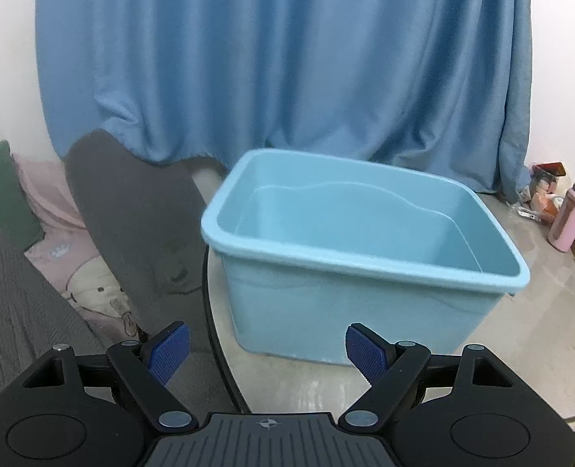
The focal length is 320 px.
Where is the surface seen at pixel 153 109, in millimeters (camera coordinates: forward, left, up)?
(769, 356, 344)

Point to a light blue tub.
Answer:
[362, 255]

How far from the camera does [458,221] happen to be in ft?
1.304

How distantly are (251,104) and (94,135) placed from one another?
0.418 metres

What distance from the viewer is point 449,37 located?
63.7 centimetres

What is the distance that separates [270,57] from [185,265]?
0.631 meters

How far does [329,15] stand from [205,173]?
631mm

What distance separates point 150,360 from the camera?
0.316ft

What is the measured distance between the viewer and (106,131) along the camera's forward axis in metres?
0.691

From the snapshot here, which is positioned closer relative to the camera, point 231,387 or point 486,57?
point 231,387

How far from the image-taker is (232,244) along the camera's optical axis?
241mm

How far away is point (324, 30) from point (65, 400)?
2.802 ft

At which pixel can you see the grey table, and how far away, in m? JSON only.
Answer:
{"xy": [526, 340], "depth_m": 0.383}

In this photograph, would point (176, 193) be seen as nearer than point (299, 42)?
No

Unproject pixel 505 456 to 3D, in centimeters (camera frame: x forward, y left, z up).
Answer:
(4.0, -4.5, -4.2)

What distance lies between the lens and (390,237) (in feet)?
1.483

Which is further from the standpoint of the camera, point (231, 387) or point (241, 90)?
point (241, 90)

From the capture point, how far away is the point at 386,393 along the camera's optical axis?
0.071m

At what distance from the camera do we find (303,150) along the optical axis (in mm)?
824
